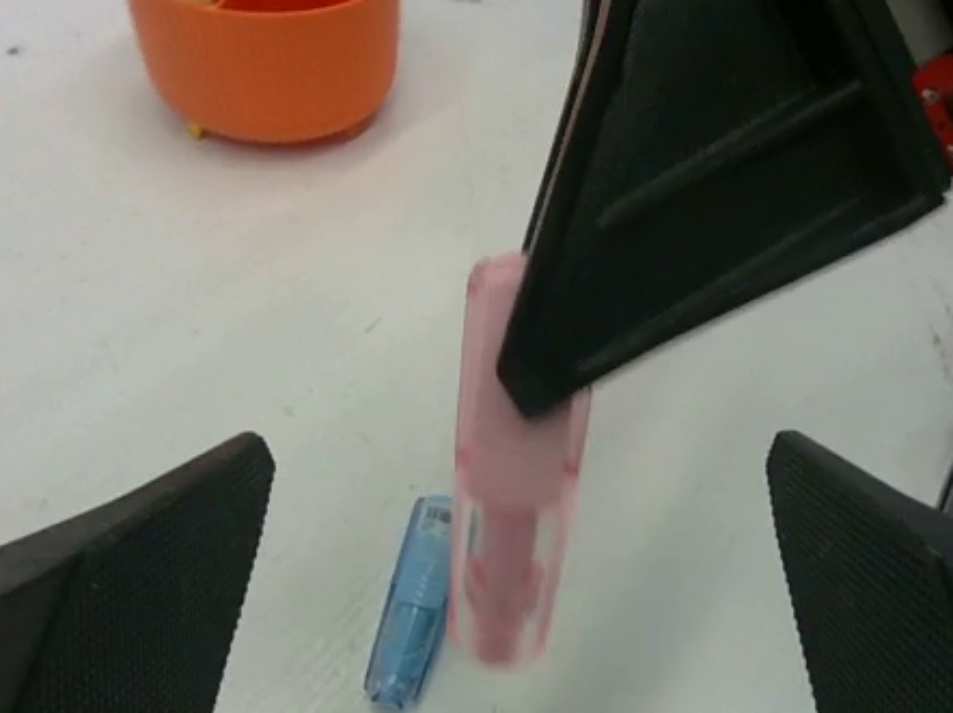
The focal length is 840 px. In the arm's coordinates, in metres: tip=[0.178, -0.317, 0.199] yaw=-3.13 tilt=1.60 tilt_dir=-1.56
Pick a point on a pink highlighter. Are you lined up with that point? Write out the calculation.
Pink highlighter: pixel (512, 462)
Going straight down, the gripper lands at: (503, 538)
Gap right in the picture ≈ 0.000 m
Gap up in the picture ≈ 0.008 m
Picture right, in the arm's axes = (cos(yaw), sin(yaw)) = (cos(-3.13), sin(-3.13)) = (-1.000, -0.012)
Picture up, in the arm's axes = (-sin(yaw), cos(yaw)) = (0.012, -1.000)
Move = gap right · picture right + gap up · picture up = 0.000 · (-1.000, -0.012) + 0.008 · (0.012, -1.000) = (0.000, -0.008) m
Goal = tip + move = (0.178, -0.317) + (0.000, -0.008) = (0.178, -0.325) m
Length of the move = √(0.000² + (-0.008)²) = 0.008 m
Lined up (within 0.02 m)? 0.008 < 0.02, so yes
